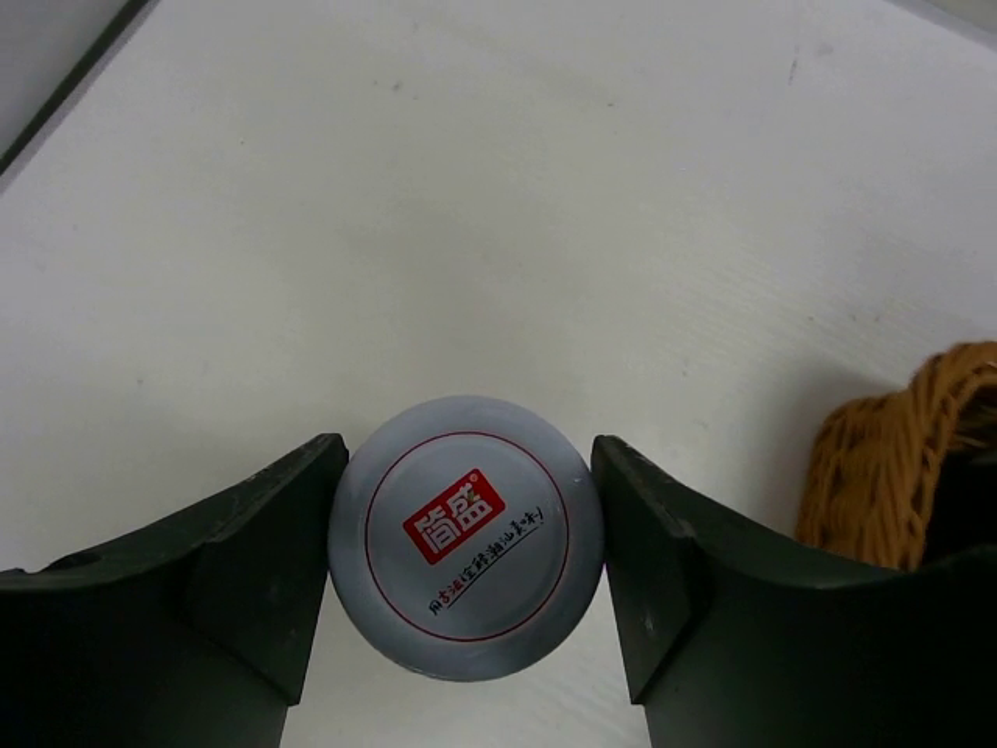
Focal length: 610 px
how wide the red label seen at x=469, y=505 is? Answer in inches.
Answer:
about 0.4 in
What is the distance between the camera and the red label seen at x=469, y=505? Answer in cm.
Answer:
about 12.9 cm
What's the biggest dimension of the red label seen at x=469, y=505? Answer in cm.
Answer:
about 2.0 cm
